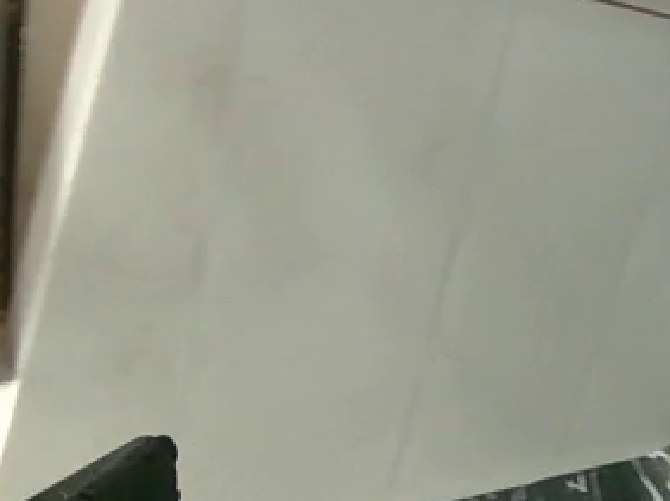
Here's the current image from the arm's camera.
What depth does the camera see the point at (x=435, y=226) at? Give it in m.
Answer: 0.257 m
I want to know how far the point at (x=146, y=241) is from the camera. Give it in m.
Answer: 0.214 m
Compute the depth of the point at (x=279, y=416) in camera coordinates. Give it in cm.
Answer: 25.4 cm
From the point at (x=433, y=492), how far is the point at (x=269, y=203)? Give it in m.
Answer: 0.129 m
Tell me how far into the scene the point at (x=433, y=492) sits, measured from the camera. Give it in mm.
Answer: 303 mm
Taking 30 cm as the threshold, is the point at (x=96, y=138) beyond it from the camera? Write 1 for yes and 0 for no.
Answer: 0
